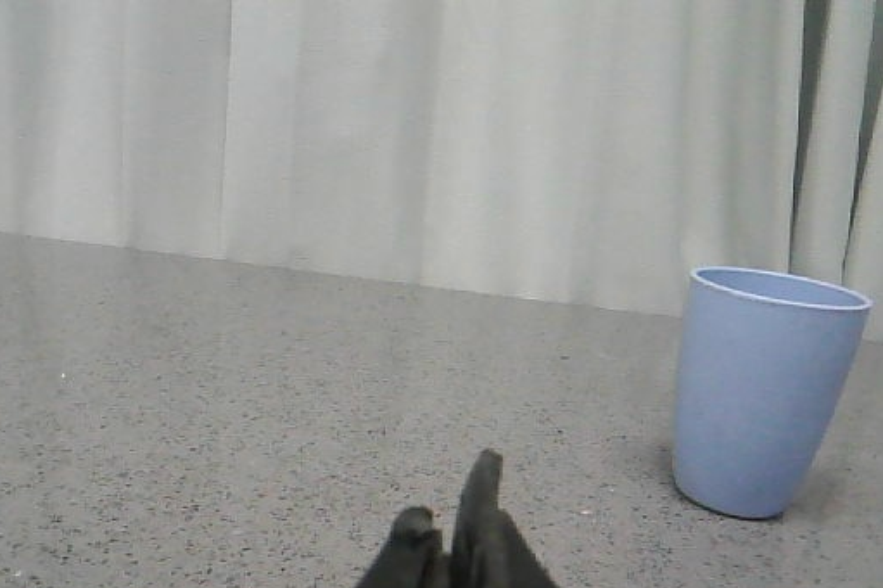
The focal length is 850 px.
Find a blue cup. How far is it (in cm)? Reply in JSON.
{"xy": [766, 391], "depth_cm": 36.5}
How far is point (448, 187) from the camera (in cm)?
76.8
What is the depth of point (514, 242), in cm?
78.5
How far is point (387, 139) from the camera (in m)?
0.75
